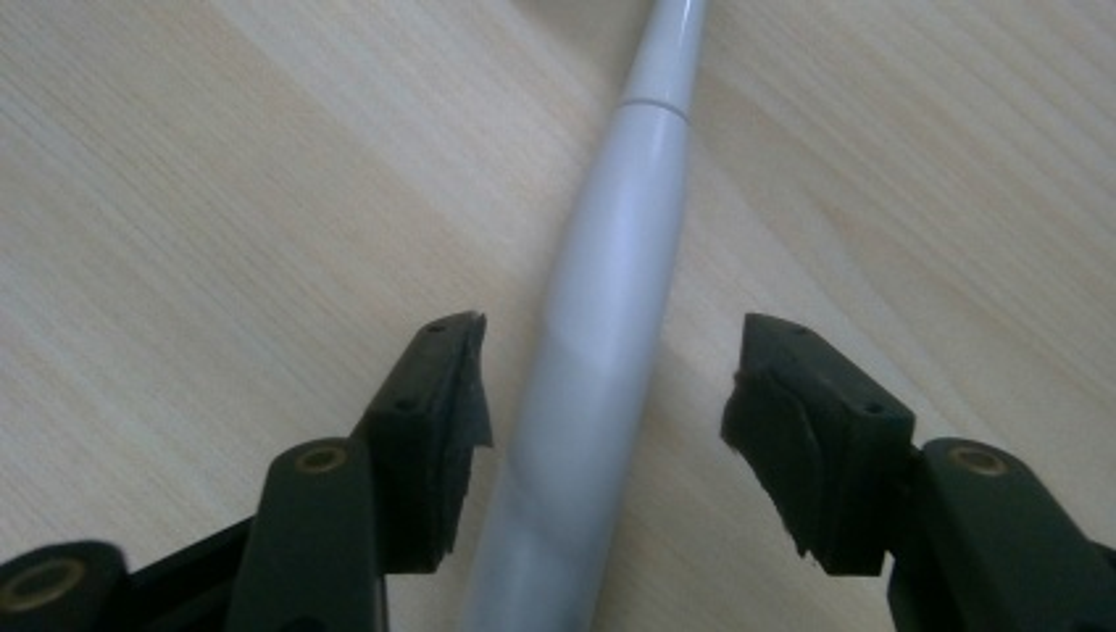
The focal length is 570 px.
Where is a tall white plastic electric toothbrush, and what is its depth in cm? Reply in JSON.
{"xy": [564, 472], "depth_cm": 11.2}
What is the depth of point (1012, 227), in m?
0.14
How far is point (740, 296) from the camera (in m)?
0.14
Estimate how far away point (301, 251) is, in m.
0.13
